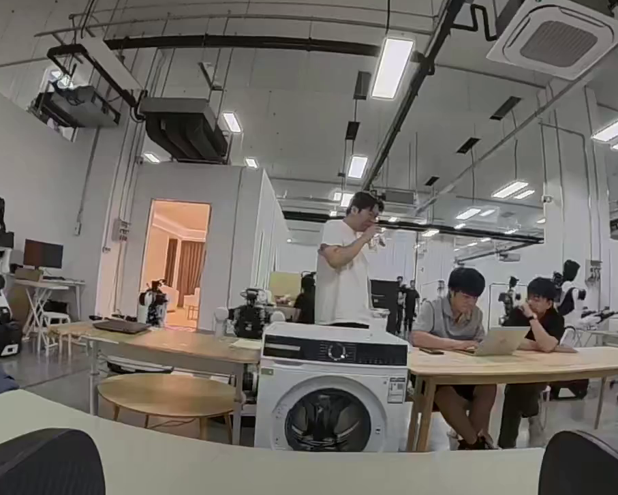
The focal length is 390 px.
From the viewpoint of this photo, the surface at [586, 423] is 2.654 meters away.
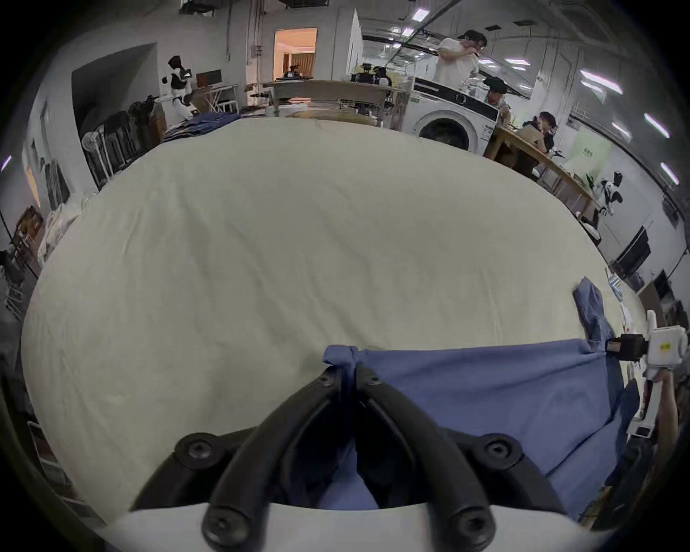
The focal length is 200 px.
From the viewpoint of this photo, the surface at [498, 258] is 0.244 meters away.
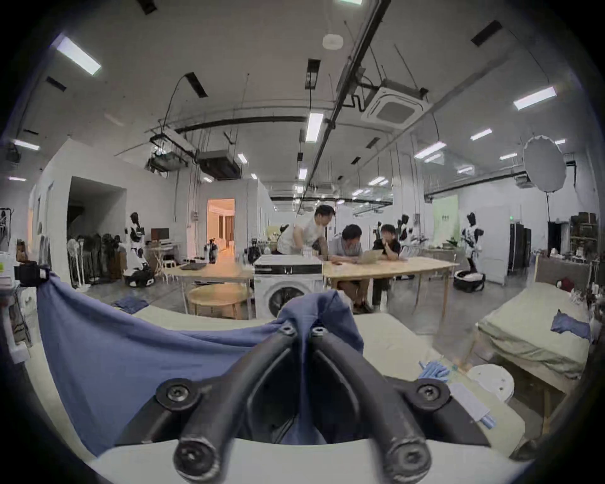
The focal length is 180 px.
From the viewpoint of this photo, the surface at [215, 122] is 3.310 meters away.
